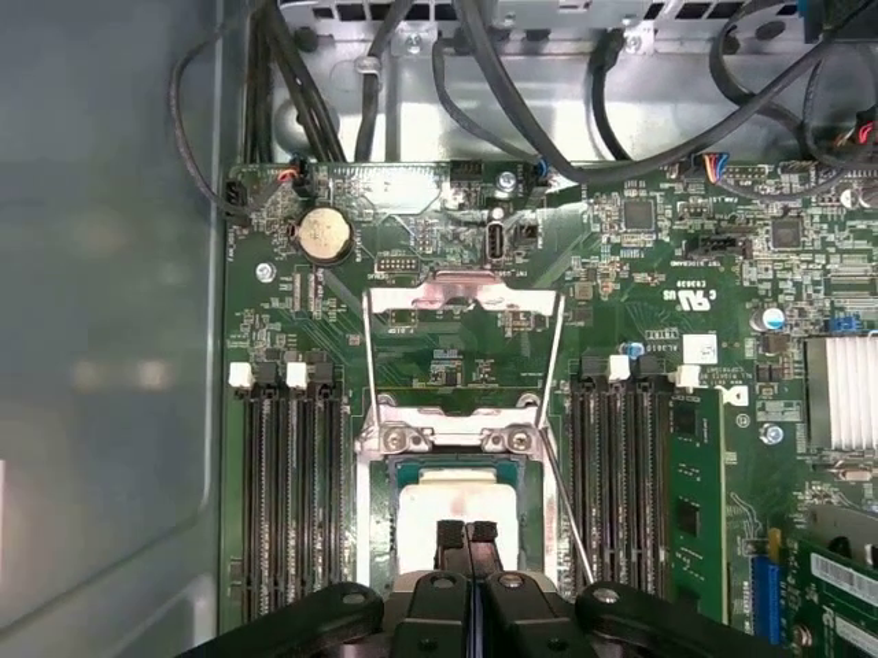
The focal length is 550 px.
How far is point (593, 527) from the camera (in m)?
0.203
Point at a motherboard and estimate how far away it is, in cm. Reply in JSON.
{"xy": [446, 328], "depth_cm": 21.0}
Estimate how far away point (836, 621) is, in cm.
16.6
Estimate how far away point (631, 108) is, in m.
0.229
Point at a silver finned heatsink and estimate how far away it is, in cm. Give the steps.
Pixel: (843, 363)
Endpoints: (842, 337), (842, 450)
Span in the image = 450 - 337 = 113 px
Physical span ≈ 4.2 cm
Depth = focal length · physical span / span in the image = 550 · 4.2 / 113 = 20.4 cm
